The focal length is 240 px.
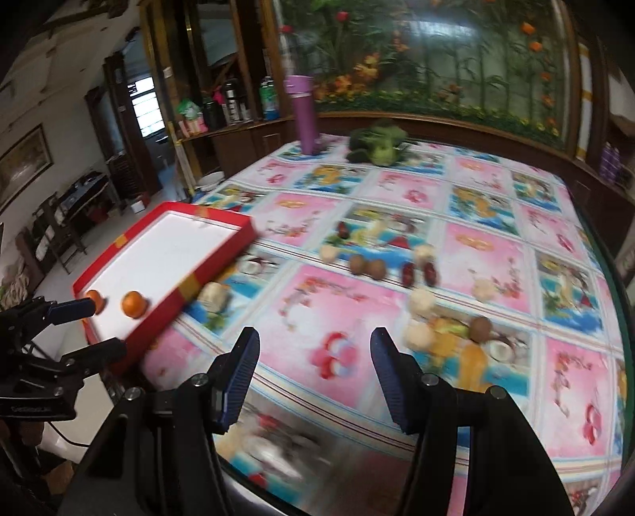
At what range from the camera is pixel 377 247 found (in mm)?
284

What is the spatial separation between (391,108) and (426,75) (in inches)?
11.71

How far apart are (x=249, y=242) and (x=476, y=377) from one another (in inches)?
11.68

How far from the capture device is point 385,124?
425 mm

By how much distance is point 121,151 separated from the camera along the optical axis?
8.789 feet

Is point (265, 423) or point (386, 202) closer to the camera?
point (265, 423)

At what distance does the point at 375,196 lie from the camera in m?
0.37

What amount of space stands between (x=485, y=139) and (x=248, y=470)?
143.0 centimetres

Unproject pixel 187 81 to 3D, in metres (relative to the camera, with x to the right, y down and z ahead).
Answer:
(-1.101, -1.612, 1.427)

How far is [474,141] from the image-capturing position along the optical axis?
925mm

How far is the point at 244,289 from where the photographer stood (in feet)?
0.86

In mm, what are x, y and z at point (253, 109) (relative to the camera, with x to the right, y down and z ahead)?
(-425, -1091, 1387)

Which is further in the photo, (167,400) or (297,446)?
(297,446)

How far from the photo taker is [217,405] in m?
0.06

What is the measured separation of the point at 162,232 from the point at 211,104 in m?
1.55

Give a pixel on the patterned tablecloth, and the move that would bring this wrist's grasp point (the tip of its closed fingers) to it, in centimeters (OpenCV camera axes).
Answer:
(495, 254), offset (22.7, -5.4, 11.7)

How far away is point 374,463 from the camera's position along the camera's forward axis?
4.74 inches

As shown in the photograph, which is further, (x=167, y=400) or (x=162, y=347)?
(x=162, y=347)
